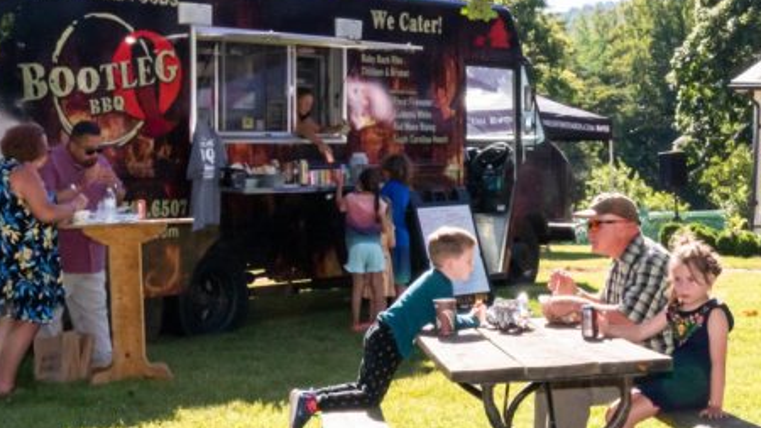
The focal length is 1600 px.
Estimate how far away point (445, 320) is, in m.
6.277
